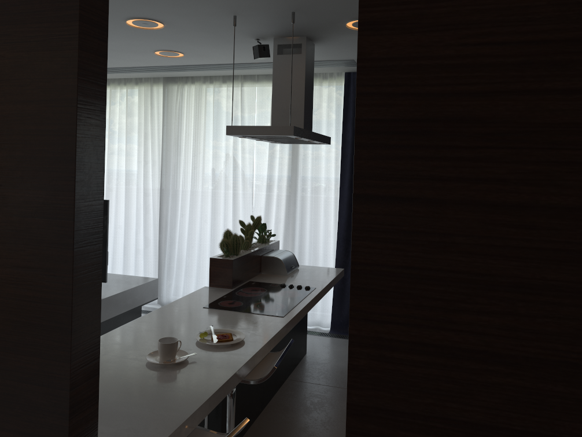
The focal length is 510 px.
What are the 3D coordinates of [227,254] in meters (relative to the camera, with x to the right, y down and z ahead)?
(-0.45, 0.25, 3.64)

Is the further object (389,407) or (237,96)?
(237,96)

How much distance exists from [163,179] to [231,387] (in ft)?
12.7

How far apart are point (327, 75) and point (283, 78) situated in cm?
153

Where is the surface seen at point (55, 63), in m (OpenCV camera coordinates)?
(-0.56, -0.37, 1.18)

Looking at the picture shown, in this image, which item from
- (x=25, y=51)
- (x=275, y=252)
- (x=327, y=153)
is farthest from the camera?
(x=327, y=153)

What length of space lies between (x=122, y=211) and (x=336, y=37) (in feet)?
11.4

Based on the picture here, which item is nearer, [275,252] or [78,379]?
[78,379]

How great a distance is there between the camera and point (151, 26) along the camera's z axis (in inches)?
134

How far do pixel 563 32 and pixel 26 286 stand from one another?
1280mm

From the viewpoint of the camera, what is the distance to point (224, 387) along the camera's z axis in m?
2.06

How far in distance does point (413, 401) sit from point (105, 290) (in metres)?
3.94

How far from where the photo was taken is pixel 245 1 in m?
2.83

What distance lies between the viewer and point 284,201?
5302 millimetres

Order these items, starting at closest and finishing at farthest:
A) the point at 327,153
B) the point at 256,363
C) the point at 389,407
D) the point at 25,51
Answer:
the point at 389,407 < the point at 25,51 < the point at 256,363 < the point at 327,153

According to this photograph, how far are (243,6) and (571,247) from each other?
2517 mm

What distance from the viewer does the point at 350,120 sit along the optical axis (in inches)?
193

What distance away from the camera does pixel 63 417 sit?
4.11 ft

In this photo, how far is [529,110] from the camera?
35.5 inches

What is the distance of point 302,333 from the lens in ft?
14.4

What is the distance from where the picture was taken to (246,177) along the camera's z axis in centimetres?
536

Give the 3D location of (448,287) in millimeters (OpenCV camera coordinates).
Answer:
(294, 128, 969)

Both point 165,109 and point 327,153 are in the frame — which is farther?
point 165,109
